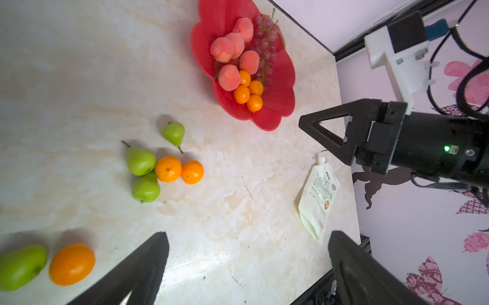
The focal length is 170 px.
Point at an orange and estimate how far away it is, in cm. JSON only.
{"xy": [72, 265], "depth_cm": 15.6}
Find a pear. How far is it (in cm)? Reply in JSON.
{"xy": [145, 189], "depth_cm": 20.1}
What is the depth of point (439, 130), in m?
0.16
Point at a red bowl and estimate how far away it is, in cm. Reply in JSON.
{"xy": [219, 13], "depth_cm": 30.6}
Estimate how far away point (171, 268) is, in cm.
23.2
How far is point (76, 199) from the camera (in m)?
0.18
